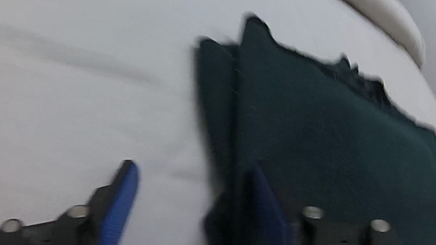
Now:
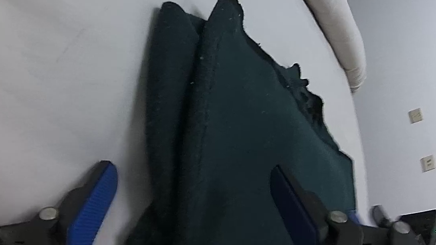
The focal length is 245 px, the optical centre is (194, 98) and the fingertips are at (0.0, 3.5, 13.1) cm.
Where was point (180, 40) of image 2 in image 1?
[218, 65]
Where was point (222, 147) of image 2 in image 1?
[272, 132]
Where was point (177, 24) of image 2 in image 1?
[213, 55]
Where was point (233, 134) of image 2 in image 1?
[281, 121]
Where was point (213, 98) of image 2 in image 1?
[254, 97]
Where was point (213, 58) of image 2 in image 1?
[249, 72]
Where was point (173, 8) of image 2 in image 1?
[208, 43]
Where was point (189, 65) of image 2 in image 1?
[231, 82]
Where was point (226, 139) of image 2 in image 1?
[275, 126]
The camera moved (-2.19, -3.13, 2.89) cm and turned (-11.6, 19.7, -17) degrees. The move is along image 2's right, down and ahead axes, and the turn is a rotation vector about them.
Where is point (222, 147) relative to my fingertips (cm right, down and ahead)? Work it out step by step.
In image 1: (272, 132)
Lens distortion: small
With the camera's turn undone = (272, 132) rotated by (11.6, -19.7, 17) degrees = (180, 90)
Disparity in y = 90 - 147 = -57 px
Pixels from centre = 90 - 98 = -8 px
Depth = (focal length * move down - pixels from centre * move ahead) / disparity = (245 * (-3.13) - (-8) * 2.89) / (-57) = (-766.85 - (-23.12)) / (-57) = -743.73 / (-57) = 13.0 cm
Right of the camera = (x - centre x) * depth / focal length = (222 - 194) * 13.0 / 245 = 1.5 cm
Down from the camera = (y - centre y) * depth / focal length = (147 - 98) * 13.0 / 245 = 2.6 cm
From the fingertips = (right, down, depth) - fingertips = (1.5, 2.6, 13.0) - (0.0, 3.5, 13.1) = (1.5, -0.9, -0.1) cm
Would the fingertips close on that exact spot? yes
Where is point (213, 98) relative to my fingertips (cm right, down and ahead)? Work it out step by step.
In image 1: (254, 97)
Lens distortion: small
With the camera's turn undone = (254, 97) rotated by (11.6, -19.7, 17) degrees = (175, 53)
Disparity in y = 53 - 98 = -45 px
Pixels from centre = 53 - 98 = -45 px
Depth = (focal length * move down - pixels from centre * move ahead) / disparity = (245 * (-3.13) - (-45) * 2.89) / (-45) = (-766.85 - (-130.05)) / (-45) = -636.8 / (-45) = 14.2 cm
Right of the camera = (x - centre x) * depth / focal length = (213 - 194) * 14.2 / 245 = 1.1 cm
Down from the camera = (y - centre y) * depth / focal length = (98 - 98) * 14.2 / 245 = 0.0 cm
From the fingertips = (right, down, depth) - fingertips = (1.1, 0.0, 14.2) - (0.0, 3.5, 13.1) = (1.1, -3.5, 1.1) cm
Would the fingertips close on that exact spot? no
